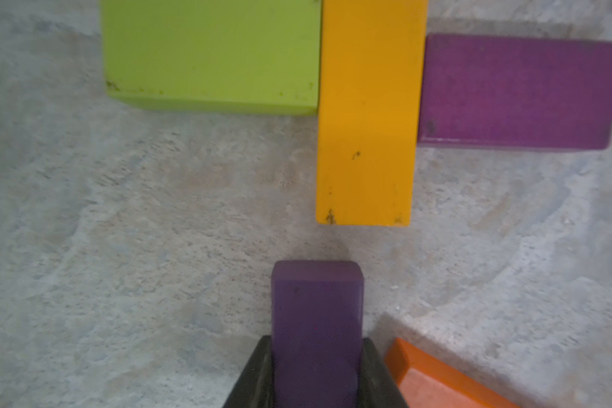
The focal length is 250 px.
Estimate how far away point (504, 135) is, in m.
0.074
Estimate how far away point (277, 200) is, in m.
0.088
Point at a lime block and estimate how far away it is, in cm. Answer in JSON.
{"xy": [212, 44], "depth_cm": 6.9}
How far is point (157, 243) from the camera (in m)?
0.090
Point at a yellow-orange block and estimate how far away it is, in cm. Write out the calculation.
Position in the image: (367, 97)
Endpoints: (320, 94), (420, 98)
Apparent span = √((420 - 320)² + (98 - 94)²) = 100 px
Physical span ≈ 2.8 cm
Distance = focal length · physical span / apparent span = 250 · 2.8 / 100 = 7.0 cm
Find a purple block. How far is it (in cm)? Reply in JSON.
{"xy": [316, 308], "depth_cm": 7.7}
